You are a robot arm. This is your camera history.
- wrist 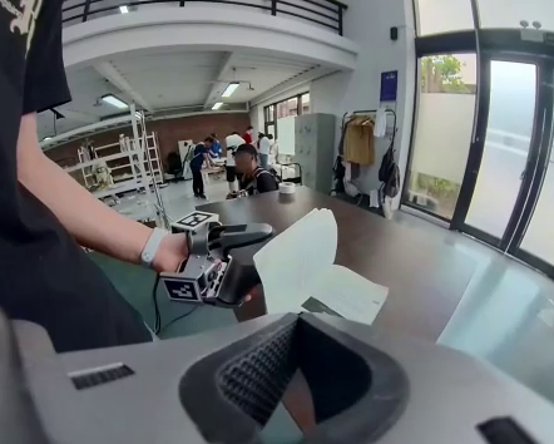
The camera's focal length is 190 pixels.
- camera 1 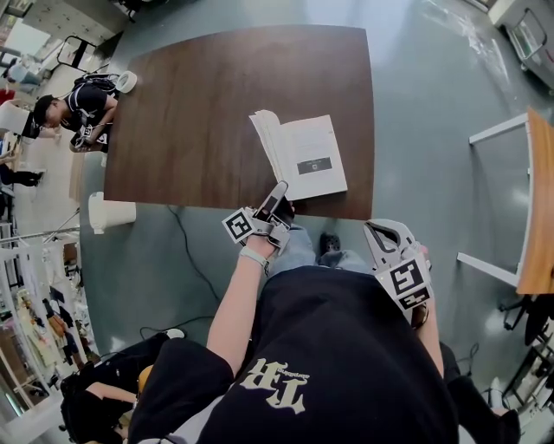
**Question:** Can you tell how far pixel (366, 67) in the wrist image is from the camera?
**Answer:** 2.36 meters from the camera.

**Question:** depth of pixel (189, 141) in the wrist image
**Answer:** Around 5.76 meters.

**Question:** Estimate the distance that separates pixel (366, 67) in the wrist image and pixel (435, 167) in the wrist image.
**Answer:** Best guess: 1.95 meters.

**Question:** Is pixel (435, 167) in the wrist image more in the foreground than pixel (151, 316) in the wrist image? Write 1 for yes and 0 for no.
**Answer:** 0

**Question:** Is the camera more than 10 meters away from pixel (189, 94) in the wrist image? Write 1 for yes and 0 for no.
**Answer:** 0

